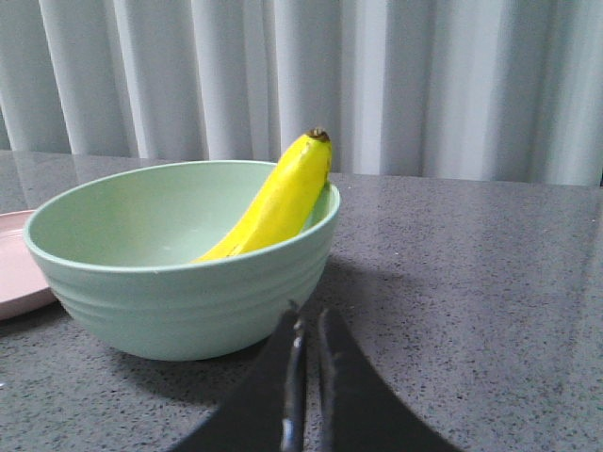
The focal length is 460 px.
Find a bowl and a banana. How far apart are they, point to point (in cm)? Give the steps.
Bowl: pixel (114, 244), depth ~ 36.5 cm
Banana: pixel (275, 217), depth ~ 32.5 cm
Difference across the image ~ 13.1 cm
Depth difference = 36.5 - 32.5 = 4.0 cm
Straight-line distance = sqrt(difference across the image**2 + depth difference**2) = sqrt(13.1**2 + 4.0**2) = 13.7 cm
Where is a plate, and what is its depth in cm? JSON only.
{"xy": [22, 277], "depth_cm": 41.0}
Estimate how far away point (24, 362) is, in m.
0.309
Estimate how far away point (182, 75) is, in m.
0.729
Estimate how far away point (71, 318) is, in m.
0.356
